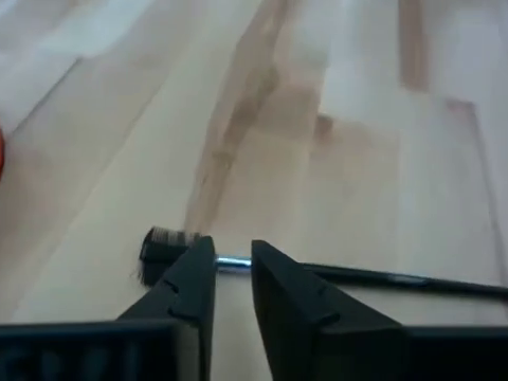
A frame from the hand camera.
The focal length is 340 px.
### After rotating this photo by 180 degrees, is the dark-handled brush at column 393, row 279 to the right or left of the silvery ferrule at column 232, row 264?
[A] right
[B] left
B

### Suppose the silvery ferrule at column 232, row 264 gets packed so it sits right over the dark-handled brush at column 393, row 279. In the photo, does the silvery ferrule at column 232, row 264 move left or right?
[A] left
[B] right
B

